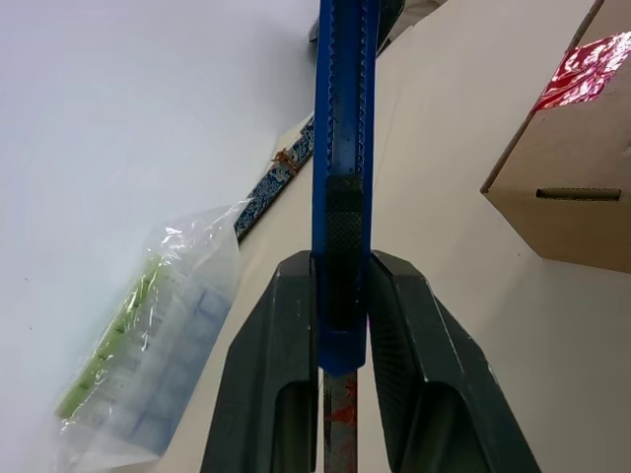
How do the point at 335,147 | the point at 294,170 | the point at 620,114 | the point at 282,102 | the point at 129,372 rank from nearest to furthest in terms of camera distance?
the point at 335,147, the point at 620,114, the point at 129,372, the point at 294,170, the point at 282,102

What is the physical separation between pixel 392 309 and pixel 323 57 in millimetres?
57

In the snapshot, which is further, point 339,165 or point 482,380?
point 339,165

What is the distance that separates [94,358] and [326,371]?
1.454 ft

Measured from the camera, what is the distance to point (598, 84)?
15.5cm

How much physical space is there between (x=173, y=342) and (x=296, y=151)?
13.35 inches

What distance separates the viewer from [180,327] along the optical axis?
0.506 meters

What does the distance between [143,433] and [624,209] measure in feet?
1.665

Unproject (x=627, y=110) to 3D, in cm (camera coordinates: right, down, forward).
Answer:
(11.2, -4.6, 13.7)

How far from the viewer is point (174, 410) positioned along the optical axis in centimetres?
47.9

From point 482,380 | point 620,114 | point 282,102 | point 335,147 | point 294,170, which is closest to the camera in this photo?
point 482,380

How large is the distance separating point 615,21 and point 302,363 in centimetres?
20.9

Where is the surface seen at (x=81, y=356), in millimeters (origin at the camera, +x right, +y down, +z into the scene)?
(-342, 173, 560)

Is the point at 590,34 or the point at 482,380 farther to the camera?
the point at 590,34

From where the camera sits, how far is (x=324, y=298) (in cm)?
8.9

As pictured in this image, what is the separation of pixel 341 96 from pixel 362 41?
1.3 centimetres

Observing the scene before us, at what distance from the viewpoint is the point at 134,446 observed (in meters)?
0.442

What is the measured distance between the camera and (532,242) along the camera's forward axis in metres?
0.184

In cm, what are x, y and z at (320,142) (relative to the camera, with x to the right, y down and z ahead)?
(0.1, -2.2, 8.8)

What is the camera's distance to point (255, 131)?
815 millimetres

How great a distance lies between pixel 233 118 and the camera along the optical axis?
79.3cm

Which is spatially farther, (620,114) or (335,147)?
(620,114)

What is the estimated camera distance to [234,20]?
2.643 ft
